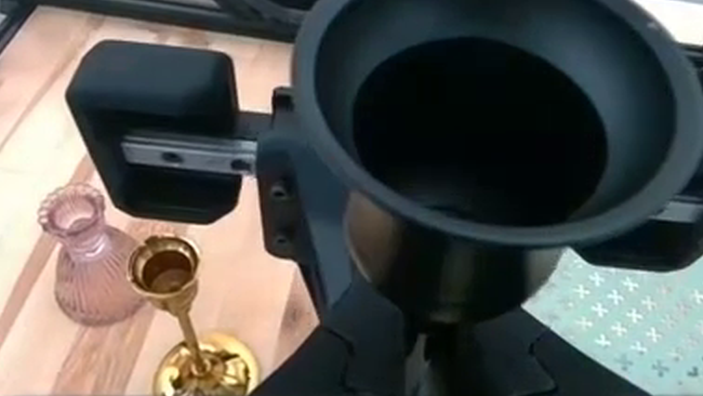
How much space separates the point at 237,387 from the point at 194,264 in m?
0.145

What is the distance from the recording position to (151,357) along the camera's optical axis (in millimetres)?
410

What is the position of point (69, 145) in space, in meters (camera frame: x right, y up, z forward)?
(-0.237, 0.044, 0.510)

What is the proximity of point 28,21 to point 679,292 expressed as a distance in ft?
2.016

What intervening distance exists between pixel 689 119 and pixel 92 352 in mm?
419

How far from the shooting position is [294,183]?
14.5 cm

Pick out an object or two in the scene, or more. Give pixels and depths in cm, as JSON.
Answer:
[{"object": "top cup", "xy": [454, 268], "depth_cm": 6.4}]

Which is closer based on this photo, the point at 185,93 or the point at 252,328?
the point at 185,93

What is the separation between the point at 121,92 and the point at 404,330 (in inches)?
3.92

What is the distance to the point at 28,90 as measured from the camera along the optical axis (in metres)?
0.544

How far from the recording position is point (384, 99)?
0.082 metres

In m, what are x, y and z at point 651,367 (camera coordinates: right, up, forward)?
(0.132, -0.074, 0.266)

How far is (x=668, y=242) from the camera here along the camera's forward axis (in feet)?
0.523

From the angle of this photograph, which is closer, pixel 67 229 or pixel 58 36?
pixel 67 229

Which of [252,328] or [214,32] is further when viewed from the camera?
[214,32]

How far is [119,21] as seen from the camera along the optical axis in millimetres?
608

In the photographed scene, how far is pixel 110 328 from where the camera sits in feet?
1.376

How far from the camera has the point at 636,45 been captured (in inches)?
2.73
